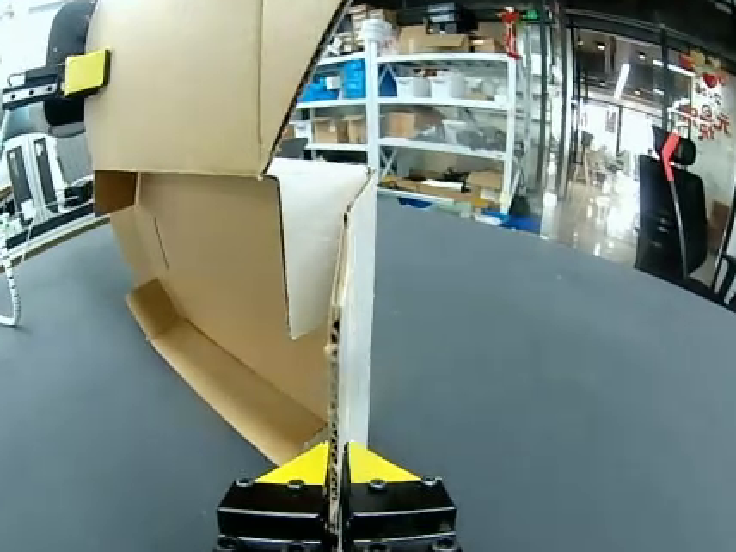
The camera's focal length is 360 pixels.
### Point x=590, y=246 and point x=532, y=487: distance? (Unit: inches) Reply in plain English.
distance from point x=590, y=246 to point x=532, y=487 is roughly 120.9 inches

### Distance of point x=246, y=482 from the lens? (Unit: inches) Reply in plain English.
The depth of point x=246, y=482 is 3.0 inches.

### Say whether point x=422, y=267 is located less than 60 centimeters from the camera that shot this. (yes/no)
Yes.

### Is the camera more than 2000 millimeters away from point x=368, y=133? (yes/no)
Yes.

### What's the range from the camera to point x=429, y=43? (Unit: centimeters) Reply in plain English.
Relative to the camera, point x=429, y=43 sits at a depth of 224.4 centimeters.

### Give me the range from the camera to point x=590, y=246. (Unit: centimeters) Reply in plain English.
The camera is separated from point x=590, y=246 by 261.8 centimeters.

